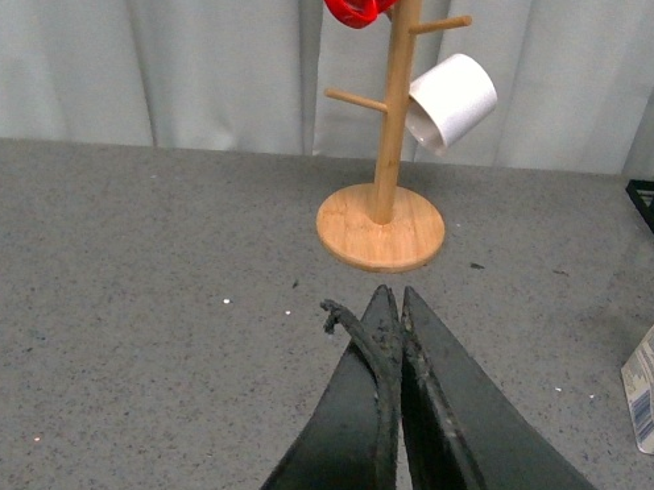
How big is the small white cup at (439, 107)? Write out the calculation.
Actual size ≈ 8.9 cm
Edge pixels: (411, 132), (483, 69)
Size in the image = √((483 - 411)² + (132 - 69)²) = 96 px
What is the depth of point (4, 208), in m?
0.527
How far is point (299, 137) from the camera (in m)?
0.632
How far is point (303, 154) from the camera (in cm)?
64.5
